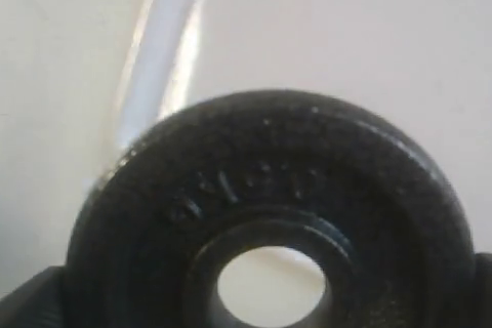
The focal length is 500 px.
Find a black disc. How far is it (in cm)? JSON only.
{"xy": [304, 172], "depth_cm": 9.2}
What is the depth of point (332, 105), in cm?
9.1
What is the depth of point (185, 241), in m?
0.095
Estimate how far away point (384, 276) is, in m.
0.098
